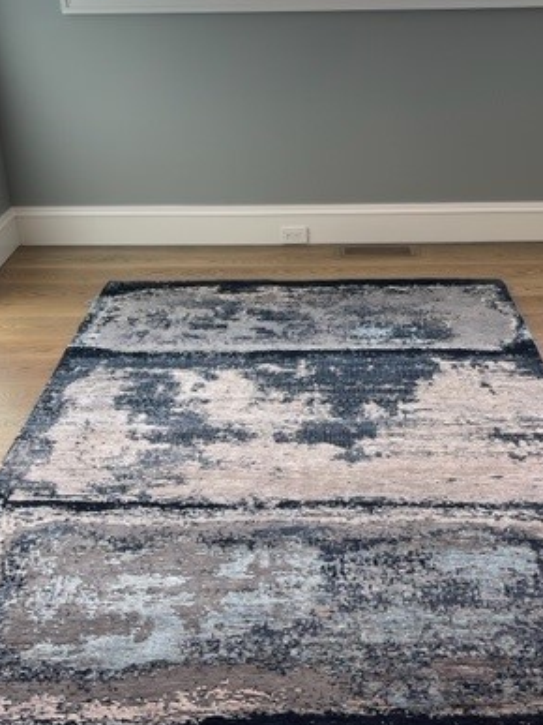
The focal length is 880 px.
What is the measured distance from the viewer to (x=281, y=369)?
8.71 ft

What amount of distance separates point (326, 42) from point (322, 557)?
7.18 ft

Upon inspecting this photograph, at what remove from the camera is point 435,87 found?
3.36 meters

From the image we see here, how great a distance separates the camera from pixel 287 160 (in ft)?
11.5

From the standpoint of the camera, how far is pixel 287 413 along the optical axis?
2419 mm

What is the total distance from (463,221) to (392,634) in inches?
90.3

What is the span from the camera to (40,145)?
3.54 m

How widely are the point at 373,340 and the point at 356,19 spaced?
1.30 metres

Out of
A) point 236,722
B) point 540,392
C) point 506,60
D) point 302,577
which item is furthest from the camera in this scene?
point 506,60

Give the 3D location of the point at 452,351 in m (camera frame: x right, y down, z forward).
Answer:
(0.56, -0.04, 2.71)

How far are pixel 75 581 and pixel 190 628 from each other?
0.28 m

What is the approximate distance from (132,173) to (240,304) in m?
0.86

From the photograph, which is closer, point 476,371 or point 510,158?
point 476,371

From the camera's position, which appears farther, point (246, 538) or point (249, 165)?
point (249, 165)

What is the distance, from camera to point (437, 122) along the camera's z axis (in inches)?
134

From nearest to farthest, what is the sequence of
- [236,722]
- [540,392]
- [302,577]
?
[236,722], [302,577], [540,392]

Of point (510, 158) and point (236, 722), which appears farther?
point (510, 158)

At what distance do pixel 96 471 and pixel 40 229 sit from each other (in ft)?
5.94

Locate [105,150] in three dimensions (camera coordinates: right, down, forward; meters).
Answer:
(-0.66, -0.85, 3.53)

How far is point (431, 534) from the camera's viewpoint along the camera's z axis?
6.25 feet

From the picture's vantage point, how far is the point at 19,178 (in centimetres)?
362

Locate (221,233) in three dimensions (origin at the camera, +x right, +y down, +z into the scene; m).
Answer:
(-0.20, -0.54, 3.65)

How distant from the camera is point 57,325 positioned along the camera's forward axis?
119 inches
